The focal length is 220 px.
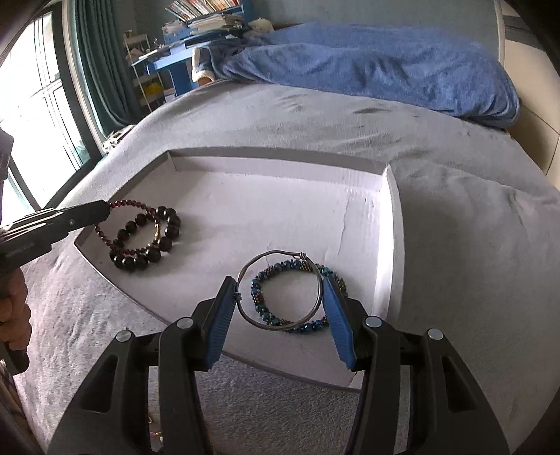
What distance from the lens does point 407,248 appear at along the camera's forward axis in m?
0.160

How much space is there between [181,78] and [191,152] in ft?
5.766

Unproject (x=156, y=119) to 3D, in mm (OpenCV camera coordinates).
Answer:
(-345, -315, 487)

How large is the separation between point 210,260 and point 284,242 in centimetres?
6.3

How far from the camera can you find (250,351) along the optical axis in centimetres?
11.9

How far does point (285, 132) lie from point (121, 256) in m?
0.306

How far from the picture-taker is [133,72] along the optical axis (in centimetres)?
122.5

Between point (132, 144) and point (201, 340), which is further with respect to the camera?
point (132, 144)

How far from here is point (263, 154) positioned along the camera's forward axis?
0.226 meters

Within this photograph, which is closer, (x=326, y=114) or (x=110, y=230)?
(x=110, y=230)

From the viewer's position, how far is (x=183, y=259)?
17.6 centimetres

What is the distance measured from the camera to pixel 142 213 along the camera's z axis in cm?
23.2

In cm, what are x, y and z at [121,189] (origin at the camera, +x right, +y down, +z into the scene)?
(-19.5, -5.0, 21.5)

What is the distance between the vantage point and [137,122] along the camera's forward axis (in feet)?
4.790

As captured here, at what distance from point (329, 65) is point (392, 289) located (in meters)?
0.804

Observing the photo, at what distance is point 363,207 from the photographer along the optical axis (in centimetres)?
19.2

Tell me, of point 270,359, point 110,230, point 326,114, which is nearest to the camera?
point 270,359

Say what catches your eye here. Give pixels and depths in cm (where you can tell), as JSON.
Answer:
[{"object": "blue blanket", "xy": [385, 70], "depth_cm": 52.6}, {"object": "thin dark-red bead bracelet", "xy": [123, 205]}, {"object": "blue beaded bracelet", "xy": [259, 291]}, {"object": "silver wire bangle", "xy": [277, 254]}, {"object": "shallow white tray", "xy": [280, 196], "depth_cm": 21.5}]
